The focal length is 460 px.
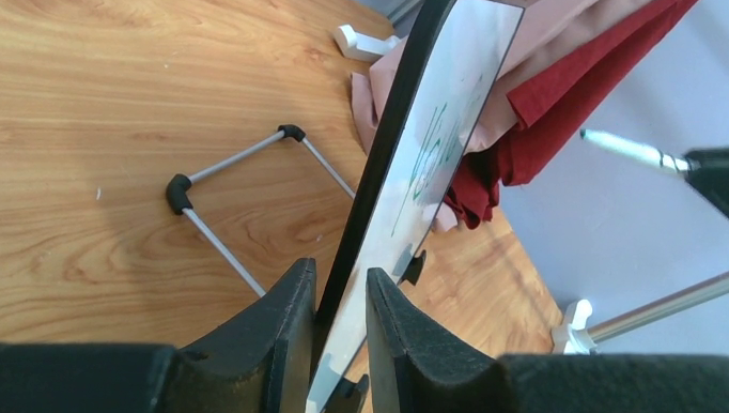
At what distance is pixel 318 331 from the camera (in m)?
0.135

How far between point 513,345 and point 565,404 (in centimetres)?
56.1

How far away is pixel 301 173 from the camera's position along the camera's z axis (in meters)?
0.378

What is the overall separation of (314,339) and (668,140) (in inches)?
31.00

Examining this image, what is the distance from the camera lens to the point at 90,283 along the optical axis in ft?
0.651

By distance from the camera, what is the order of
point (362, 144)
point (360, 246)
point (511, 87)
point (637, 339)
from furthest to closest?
point (637, 339)
point (362, 144)
point (511, 87)
point (360, 246)

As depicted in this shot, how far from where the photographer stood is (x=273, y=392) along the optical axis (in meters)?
0.062

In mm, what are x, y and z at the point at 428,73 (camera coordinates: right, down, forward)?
(15, -32, 114)

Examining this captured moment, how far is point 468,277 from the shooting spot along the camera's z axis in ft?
1.779

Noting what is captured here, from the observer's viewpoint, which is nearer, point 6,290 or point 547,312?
point 6,290

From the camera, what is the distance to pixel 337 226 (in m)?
0.379

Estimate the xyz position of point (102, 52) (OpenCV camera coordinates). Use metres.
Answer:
(-0.159, -0.093, 0.271)

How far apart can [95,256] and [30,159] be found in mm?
54

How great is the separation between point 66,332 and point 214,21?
0.960ft

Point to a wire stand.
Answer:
(181, 196)

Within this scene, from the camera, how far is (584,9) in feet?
1.414

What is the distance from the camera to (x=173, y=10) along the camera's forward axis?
0.350 meters

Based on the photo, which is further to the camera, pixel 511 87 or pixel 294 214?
pixel 511 87
